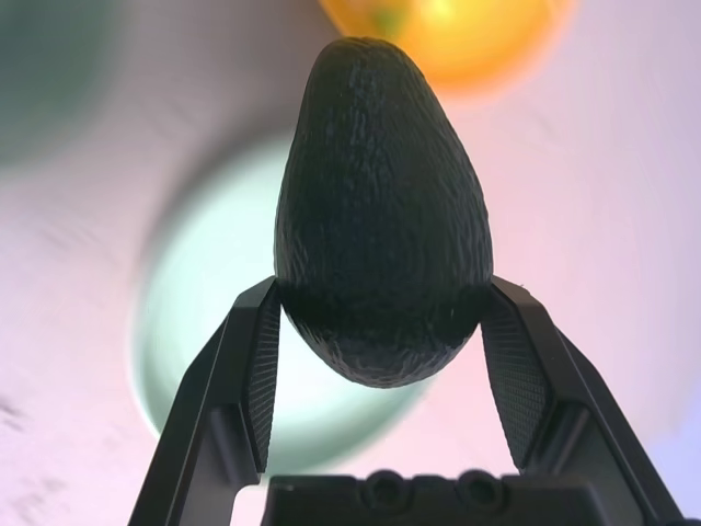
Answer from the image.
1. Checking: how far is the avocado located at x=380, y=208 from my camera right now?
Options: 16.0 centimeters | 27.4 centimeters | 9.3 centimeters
9.3 centimeters
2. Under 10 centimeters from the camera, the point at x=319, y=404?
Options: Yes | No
No
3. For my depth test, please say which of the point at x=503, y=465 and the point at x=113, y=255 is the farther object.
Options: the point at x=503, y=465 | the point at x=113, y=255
the point at x=503, y=465
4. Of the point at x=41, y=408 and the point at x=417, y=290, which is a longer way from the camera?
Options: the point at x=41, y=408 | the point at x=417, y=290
the point at x=41, y=408
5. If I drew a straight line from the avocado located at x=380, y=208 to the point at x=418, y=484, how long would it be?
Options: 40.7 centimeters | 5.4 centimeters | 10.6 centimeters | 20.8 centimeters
5.4 centimeters
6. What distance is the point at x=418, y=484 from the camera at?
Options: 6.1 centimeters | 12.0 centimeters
6.1 centimeters
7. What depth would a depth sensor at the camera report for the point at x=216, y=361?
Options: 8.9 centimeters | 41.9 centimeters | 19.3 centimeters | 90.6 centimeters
8.9 centimeters
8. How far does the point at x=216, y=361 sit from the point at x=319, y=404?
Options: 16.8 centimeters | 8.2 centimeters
16.8 centimeters
